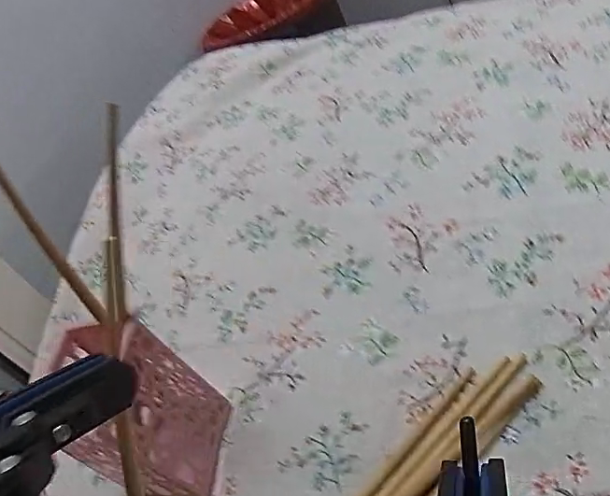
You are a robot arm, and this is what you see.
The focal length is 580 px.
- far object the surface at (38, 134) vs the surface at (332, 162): The surface at (38, 134).
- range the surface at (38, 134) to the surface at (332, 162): 48 centimeters.
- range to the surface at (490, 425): 26 centimeters.
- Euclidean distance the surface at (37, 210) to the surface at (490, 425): 66 centimeters.
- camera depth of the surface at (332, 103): 55 centimeters.
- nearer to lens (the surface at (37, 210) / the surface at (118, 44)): The surface at (37, 210).
